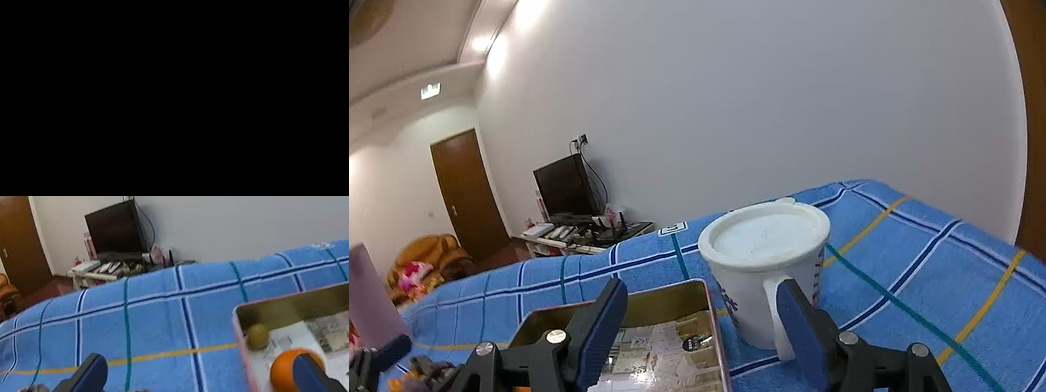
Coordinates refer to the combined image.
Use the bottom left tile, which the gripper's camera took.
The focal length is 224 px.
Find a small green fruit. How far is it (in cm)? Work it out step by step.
Position in the image: (258, 336)
Edge pixels: (257, 323), (257, 351)
Span in the image = 351 - 323 = 28 px
True span: about 3.0 cm
Distance = focal length * true span / span in the image = 224 * 3.0 / 28 = 24.0 cm
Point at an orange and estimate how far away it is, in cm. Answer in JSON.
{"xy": [284, 380], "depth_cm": 15.5}
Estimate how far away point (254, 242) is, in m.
1.320
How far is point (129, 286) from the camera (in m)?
0.314
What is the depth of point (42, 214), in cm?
306.2
